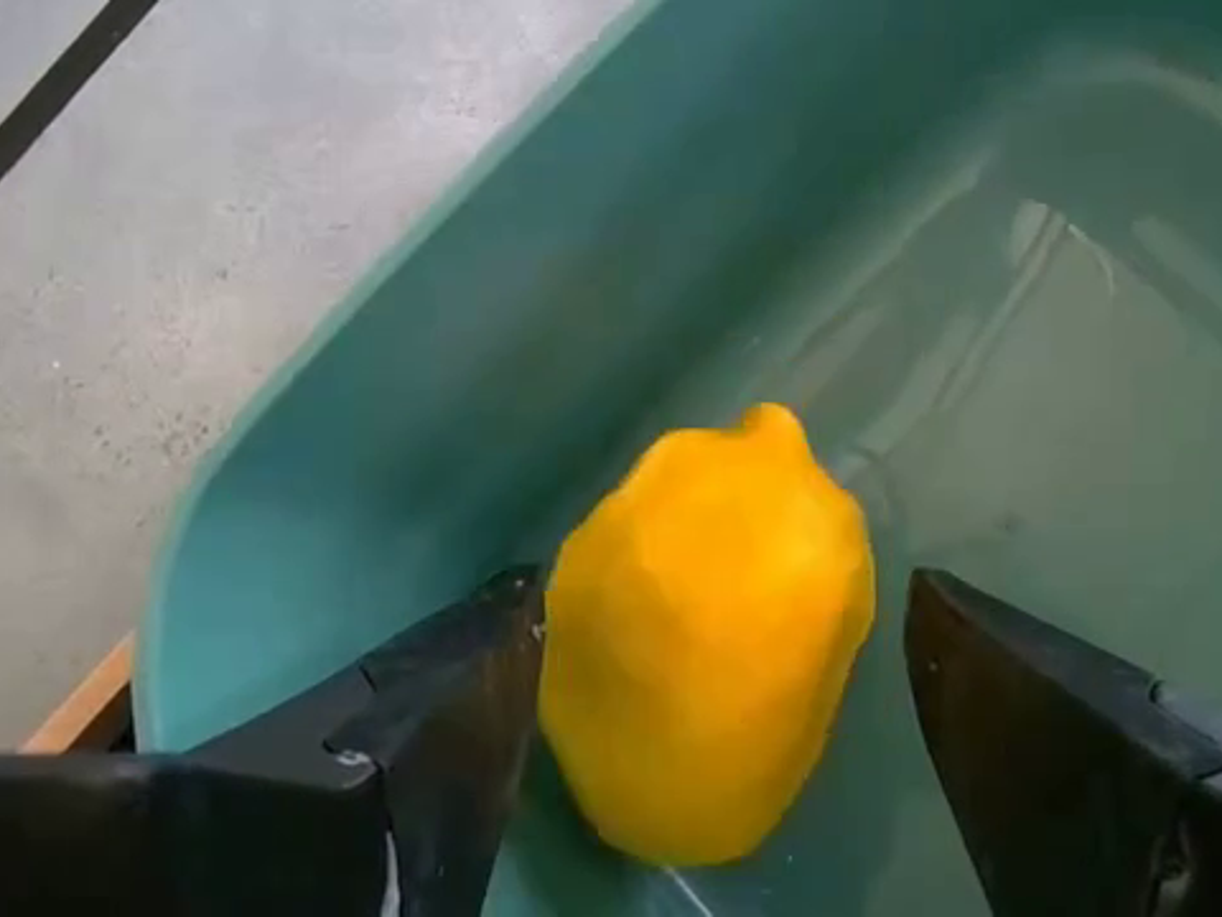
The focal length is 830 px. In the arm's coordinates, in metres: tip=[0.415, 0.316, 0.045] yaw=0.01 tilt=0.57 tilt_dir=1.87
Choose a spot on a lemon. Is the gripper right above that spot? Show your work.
Lemon: pixel (711, 635)
Spot straight below the gripper: (722, 611)
Offset right in the image ≈ -0.001 m
Offset up in the image ≈ -0.004 m
Image right, in the arm's axes = (cos(yaw), sin(yaw)) = (cos(0.01), sin(0.01)) = (1.000, 0.010)
Image up, in the arm's axes = (-sin(yaw), cos(yaw)) = (-0.010, 1.000)
Move = offset right × image right + offset up × image up = -0.001 × (1.000, 0.010) + (-0.004) × (-0.010, 1.000) = (-0.001, -0.004) m
Target = tip + move = (0.415, 0.316) + (-0.001, -0.004) = (0.414, 0.312) m
Length of the move = √((-0.001)² + (-0.004)²) = 0.004 m
Lined up (within 0.02 m)? 0.004 < 0.02, so yes
